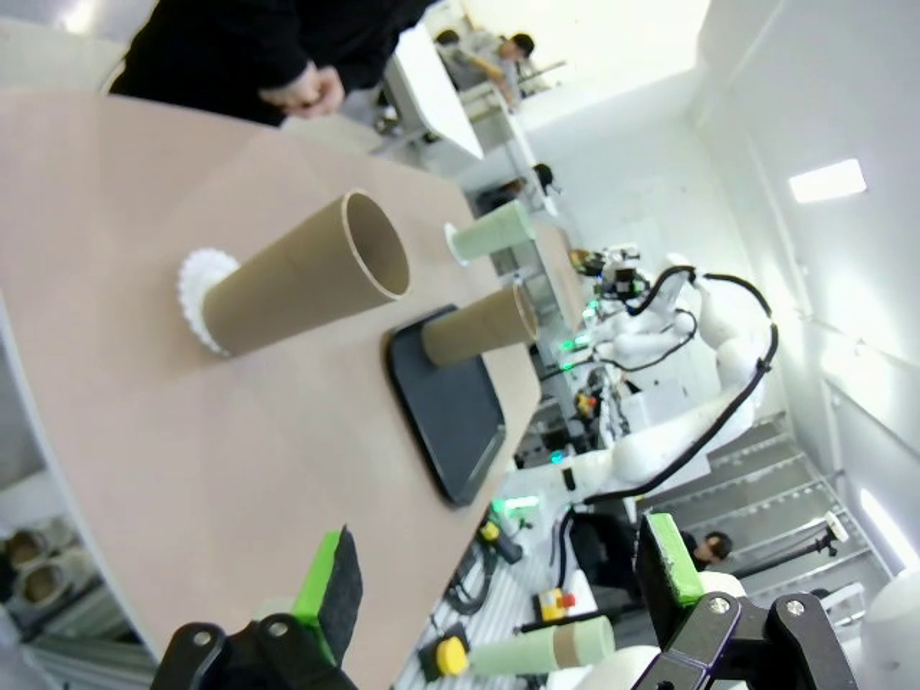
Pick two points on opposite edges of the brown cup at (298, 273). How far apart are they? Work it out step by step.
Real span ~ 7.0 cm
Edge pixels: (281, 239), (324, 324)
Apparent span = sqrt((324 - 281)**2 + (324 - 239)**2) = 95 px
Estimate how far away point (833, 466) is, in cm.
392.6
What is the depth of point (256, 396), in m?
0.43
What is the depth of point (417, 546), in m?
0.58
